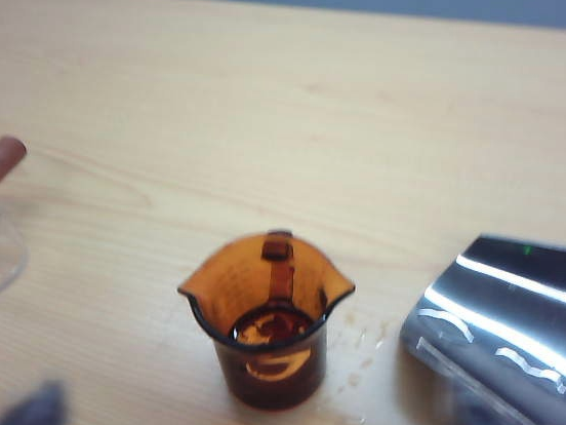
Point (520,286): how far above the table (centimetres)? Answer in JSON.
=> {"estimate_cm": 2.1}
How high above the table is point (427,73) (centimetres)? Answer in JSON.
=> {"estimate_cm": 0.0}
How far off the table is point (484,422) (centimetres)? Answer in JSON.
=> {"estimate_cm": 0.0}
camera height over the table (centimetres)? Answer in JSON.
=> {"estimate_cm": 21.0}
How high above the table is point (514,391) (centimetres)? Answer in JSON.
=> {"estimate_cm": 2.0}
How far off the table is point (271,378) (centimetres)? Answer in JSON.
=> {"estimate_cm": 3.1}
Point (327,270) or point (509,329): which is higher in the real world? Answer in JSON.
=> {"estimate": "point (327,270)"}
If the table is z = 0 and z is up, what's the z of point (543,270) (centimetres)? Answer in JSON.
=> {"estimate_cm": 2.5}
